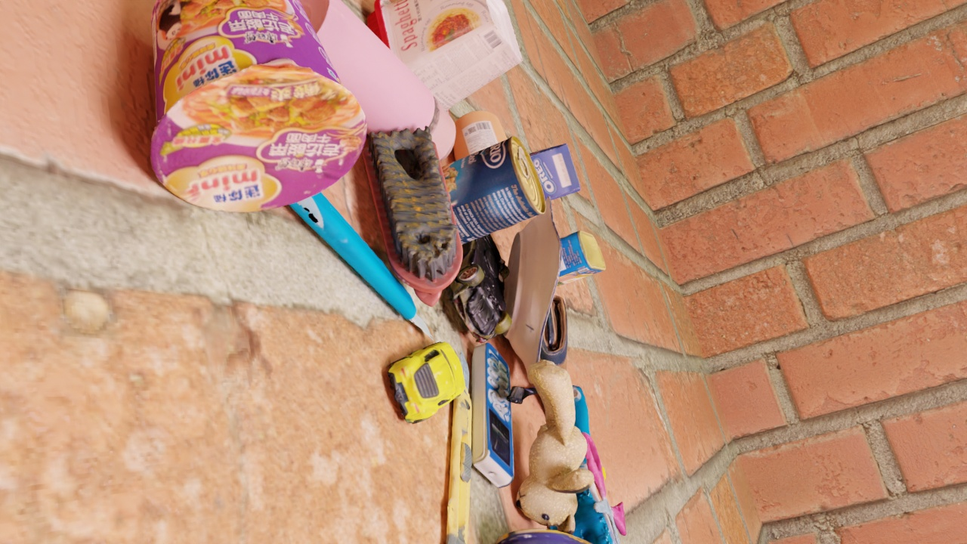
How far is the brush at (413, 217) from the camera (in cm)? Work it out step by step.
Edge pixels: (391, 130), (435, 304)
Real size across the line of sight ≈ 14.4 cm
Size in pixels = √((435 − 391)² + (304 − 130)²) = 179 px
Focal length ≈ 690 px
Depth = focal length × real size ÷ size in pixels = 690 × 14.4 ÷ 179 = 55.5 cm
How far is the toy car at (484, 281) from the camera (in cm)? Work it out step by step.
Edge pixels: (464, 244), (503, 333)
Real size across the line of sight ≈ 9.6 cm
Size in pixels = √((503 − 464)² + (333 − 244)²) = 97 px
Depth = focal length × real size ÷ size in pixels = 690 × 9.6 ÷ 97 = 68.3 cm
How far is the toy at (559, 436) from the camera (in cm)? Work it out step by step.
Edge pixels: (561, 367), (547, 527)
Real size across the line of sight ≈ 14.3 cm
Size in pixels = √((561 − 547)² + (527 − 367)²) = 161 px
Depth = focal length × real size ÷ size in pixels = 690 × 14.3 ÷ 161 = 61.3 cm
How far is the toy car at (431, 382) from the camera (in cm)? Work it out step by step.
Edge pixels: (393, 396), (462, 364)
Real size across the line of sight ≈ 5.8 cm
Size in pixels = √((462 − 393)² + (396 − 364)²) = 76 px
Depth = focal length × real size ÷ size in pixels = 690 × 5.8 ÷ 76 = 52.7 cm
